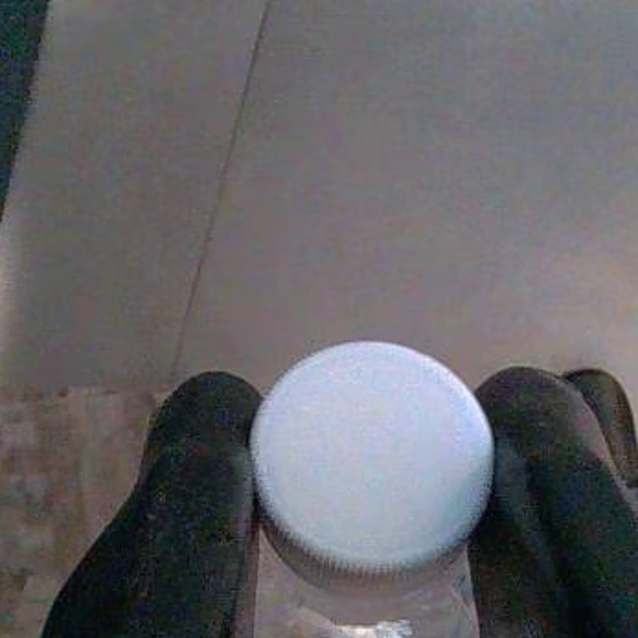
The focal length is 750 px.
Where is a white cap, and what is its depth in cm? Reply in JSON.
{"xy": [370, 440], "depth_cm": 8.6}
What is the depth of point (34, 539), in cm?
72.2
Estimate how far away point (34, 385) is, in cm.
72.3
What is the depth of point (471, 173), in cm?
61.9
